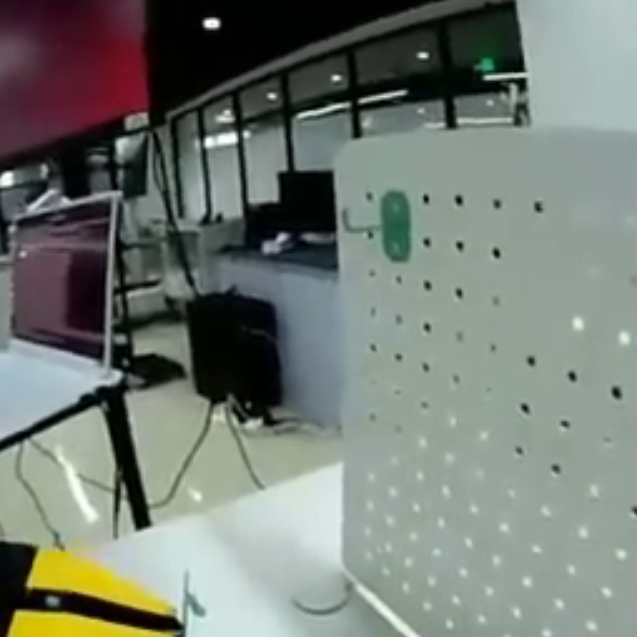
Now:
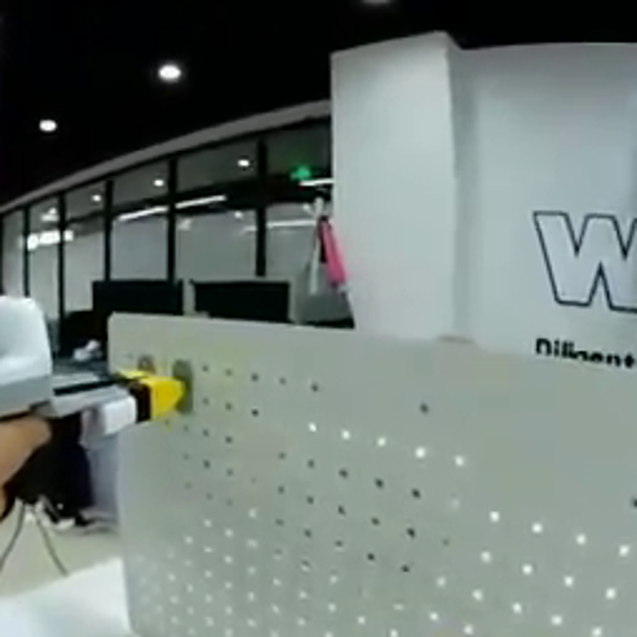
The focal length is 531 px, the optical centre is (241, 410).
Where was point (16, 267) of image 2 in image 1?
[194, 167]
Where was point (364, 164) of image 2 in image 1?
[555, 50]
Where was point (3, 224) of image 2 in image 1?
[177, 127]
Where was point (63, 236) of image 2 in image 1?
[241, 136]
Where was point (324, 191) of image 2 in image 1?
[514, 81]
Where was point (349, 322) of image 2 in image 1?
hidden
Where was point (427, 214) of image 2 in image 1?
[629, 106]
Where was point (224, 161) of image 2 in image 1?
[403, 53]
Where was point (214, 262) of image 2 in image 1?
hidden
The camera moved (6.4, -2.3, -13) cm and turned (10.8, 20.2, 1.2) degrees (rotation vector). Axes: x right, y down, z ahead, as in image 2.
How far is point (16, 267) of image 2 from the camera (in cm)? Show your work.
Same point in image 1: (194, 167)
Lens distortion: too large to triangulate
Depth by eye ≈ 577.0 cm
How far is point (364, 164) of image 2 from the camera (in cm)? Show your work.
Same point in image 1: (555, 50)
Lens distortion: too large to triangulate
Depth by eye ≈ 252.5 cm
